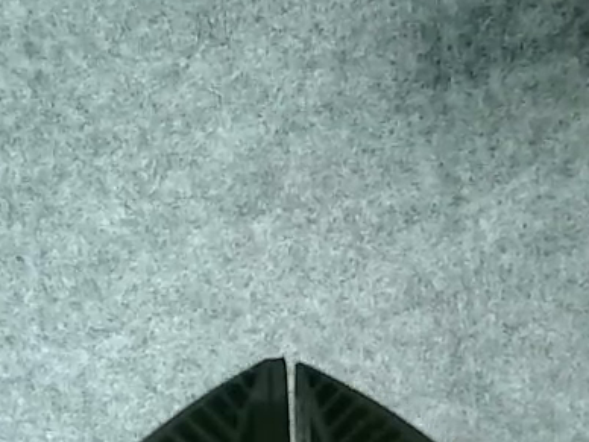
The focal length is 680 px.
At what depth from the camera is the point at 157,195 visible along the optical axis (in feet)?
0.73

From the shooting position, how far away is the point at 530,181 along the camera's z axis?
0.650 feet

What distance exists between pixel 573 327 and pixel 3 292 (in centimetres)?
18.8

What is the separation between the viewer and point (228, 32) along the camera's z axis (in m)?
0.21

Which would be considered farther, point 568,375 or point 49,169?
point 49,169

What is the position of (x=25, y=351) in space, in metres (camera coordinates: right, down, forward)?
(-0.094, 0.046, 0.244)

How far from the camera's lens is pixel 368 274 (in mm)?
214

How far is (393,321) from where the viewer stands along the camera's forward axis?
0.21 m

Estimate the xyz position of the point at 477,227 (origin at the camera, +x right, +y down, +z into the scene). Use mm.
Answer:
(55, 2, 204)

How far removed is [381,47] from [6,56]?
0.12m

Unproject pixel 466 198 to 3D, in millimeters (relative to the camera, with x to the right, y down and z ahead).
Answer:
(51, -7, 203)

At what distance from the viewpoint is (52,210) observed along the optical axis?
0.756 feet

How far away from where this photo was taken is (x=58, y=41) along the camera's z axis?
21.8 cm

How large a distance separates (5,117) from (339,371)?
0.442ft

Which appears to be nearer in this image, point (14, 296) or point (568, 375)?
point (568, 375)

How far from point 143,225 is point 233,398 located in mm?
114

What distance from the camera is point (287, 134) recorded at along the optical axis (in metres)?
0.21

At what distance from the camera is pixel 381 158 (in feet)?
0.67

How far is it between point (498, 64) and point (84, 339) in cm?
16.2

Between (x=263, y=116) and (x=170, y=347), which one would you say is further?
(x=170, y=347)

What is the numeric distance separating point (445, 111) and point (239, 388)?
111mm
